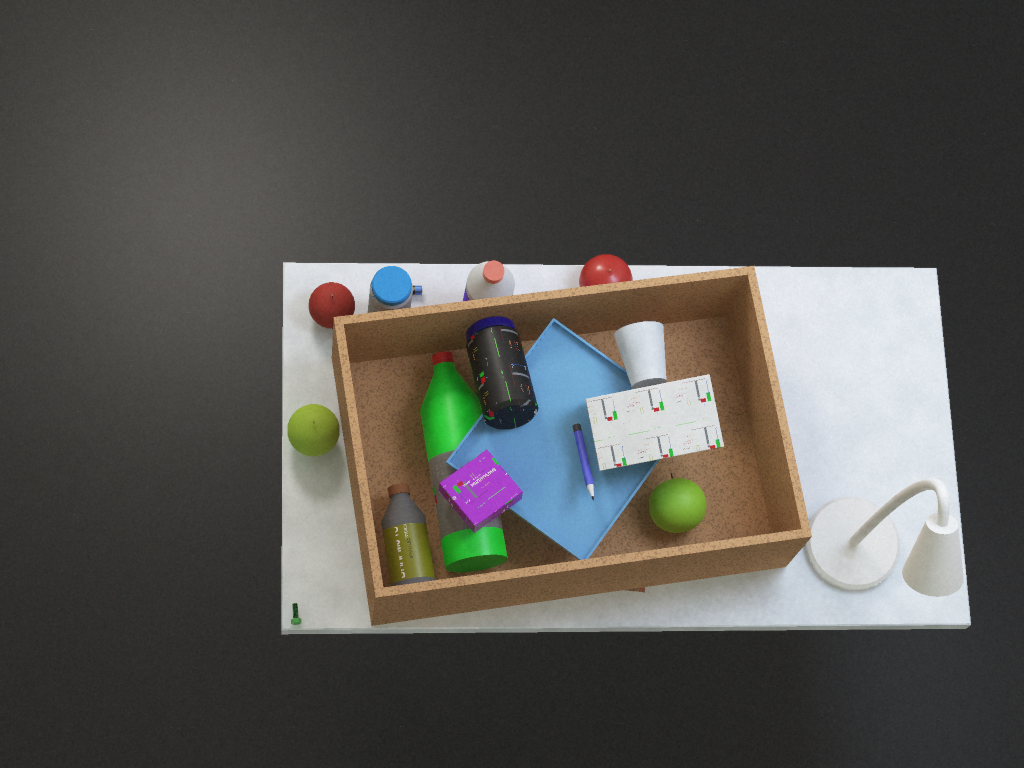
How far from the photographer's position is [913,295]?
11.013 feet

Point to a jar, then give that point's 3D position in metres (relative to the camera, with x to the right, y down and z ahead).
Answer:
(500,373), at (-0.016, -0.014, 3.079)

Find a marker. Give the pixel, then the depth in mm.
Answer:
(584, 458), 3087 mm

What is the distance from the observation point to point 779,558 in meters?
3.139

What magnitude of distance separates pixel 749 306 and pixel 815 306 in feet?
0.666

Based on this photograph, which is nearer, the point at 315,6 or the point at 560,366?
the point at 560,366

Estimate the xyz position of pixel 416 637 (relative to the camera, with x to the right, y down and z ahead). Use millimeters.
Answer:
(-162, 430, 3789)

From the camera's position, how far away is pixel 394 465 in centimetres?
319.2

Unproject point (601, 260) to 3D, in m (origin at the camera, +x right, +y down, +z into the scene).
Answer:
(0.131, -0.180, 3.255)

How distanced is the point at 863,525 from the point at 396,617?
0.664m

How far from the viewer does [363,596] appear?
3.129m

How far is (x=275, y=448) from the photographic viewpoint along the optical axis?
12.708ft

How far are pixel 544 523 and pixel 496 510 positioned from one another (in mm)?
84

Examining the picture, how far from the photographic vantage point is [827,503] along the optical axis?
126.85 inches

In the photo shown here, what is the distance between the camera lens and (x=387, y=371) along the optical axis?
3237 millimetres

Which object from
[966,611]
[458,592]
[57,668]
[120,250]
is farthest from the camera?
[120,250]

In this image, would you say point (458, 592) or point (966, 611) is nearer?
point (458, 592)

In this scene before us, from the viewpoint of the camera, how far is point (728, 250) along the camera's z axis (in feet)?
13.368

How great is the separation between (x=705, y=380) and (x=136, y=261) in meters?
1.320
